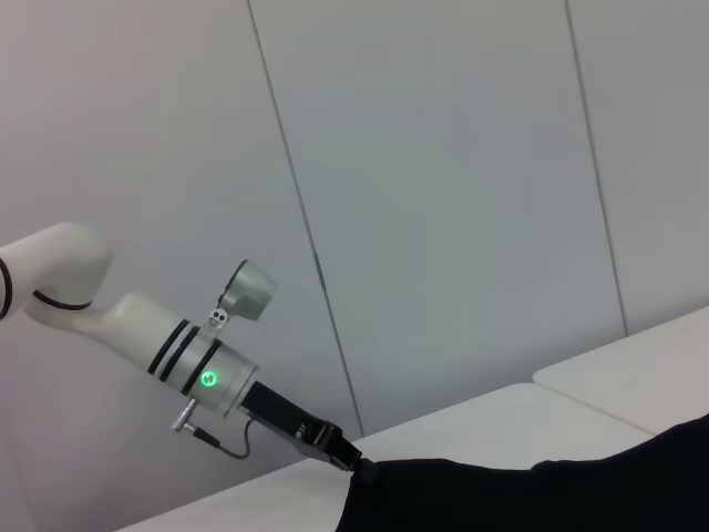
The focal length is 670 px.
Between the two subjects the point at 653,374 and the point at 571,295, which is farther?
the point at 571,295

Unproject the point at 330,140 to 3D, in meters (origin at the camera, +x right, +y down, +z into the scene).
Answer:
(-0.038, -0.160, 0.841)

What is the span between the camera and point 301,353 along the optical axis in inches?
34.71

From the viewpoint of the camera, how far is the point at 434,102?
0.860 metres

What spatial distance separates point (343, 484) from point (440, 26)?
1.842ft

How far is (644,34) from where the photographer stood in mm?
903

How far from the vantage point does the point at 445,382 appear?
0.931m

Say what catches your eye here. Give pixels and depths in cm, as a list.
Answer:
- shirt (533, 500): 58.1 cm
- pale panelled wall (442, 166): 87.7 cm

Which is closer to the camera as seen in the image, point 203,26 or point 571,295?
point 203,26

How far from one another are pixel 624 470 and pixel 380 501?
0.714ft

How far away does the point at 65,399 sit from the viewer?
2.675 ft

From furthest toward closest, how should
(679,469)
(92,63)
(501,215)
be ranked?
(501,215), (92,63), (679,469)

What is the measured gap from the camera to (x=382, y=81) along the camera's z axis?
0.842 metres

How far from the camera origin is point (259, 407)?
1.994ft

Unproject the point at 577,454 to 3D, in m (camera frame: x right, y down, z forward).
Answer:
(0.210, 0.181, 0.656)

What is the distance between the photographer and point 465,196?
0.891 metres

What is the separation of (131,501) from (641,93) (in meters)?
0.856

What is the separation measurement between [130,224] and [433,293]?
39.6cm
